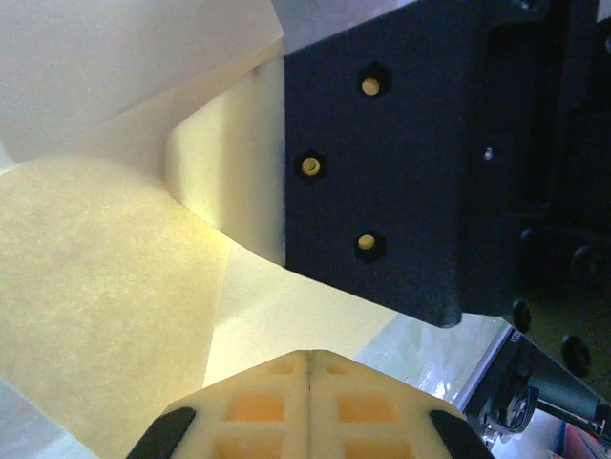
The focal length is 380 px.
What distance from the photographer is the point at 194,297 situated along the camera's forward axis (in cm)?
10.3

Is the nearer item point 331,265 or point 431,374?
point 331,265

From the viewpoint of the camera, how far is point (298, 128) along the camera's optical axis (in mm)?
63

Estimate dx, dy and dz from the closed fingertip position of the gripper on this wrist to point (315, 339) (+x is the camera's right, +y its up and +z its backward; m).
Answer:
(0.003, -0.012, -0.047)

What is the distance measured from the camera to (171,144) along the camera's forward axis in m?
0.085

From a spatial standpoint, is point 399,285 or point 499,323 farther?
point 499,323

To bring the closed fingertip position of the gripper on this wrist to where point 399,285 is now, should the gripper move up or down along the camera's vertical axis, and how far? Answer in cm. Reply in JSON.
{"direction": "up", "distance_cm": 2.0}

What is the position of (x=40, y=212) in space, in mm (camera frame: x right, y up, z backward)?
(-53, 3, -75)

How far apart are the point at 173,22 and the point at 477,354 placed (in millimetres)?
285

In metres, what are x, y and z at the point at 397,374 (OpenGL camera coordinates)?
(0.048, -0.075, -0.194)

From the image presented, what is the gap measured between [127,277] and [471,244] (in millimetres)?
77

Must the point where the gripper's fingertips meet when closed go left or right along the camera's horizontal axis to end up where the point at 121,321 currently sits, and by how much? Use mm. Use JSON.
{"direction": "left", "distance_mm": 45}

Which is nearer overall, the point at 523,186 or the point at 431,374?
the point at 523,186

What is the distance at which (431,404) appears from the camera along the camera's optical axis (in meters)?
0.065

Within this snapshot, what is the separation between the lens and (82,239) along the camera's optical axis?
0.081 metres

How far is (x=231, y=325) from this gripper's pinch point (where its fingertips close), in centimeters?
3.0

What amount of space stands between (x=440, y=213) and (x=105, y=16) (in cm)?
7.7

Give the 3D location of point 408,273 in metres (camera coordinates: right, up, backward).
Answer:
(0.018, -0.008, -0.067)

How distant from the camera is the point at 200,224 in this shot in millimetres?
100

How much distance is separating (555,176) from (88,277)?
3.82 inches

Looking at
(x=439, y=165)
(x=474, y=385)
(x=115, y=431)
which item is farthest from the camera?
(x=474, y=385)

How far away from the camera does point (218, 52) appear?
0.311 ft

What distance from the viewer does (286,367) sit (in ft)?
0.266

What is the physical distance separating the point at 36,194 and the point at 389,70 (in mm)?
71

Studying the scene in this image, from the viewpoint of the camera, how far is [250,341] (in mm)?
120

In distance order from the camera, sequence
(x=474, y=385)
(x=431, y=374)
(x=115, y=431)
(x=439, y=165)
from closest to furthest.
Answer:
(x=439, y=165) → (x=115, y=431) → (x=431, y=374) → (x=474, y=385)

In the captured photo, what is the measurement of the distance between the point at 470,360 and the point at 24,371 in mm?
267
